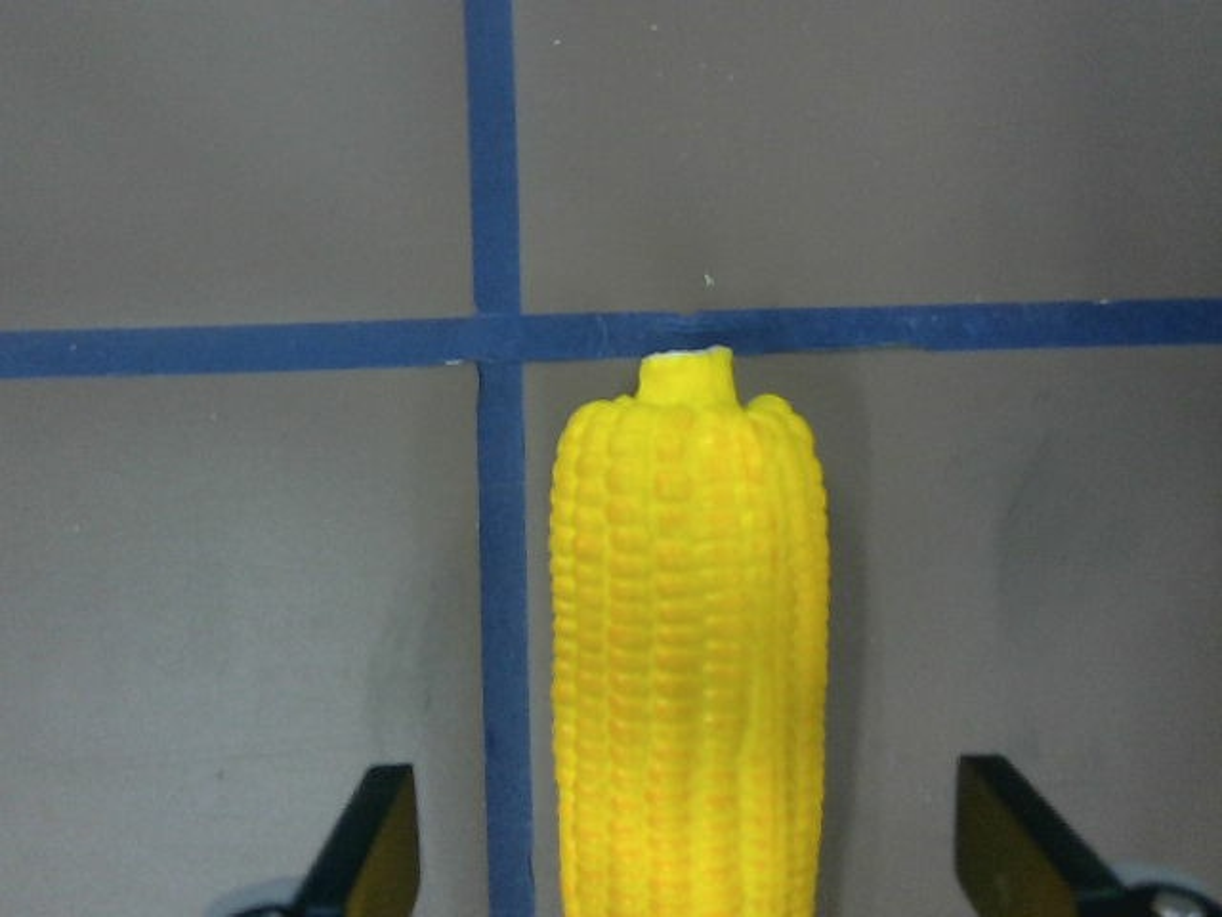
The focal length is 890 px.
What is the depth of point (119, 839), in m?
0.19
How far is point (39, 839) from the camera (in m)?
0.19
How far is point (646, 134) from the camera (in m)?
0.18
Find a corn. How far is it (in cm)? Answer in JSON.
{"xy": [690, 505], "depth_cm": 14.8}
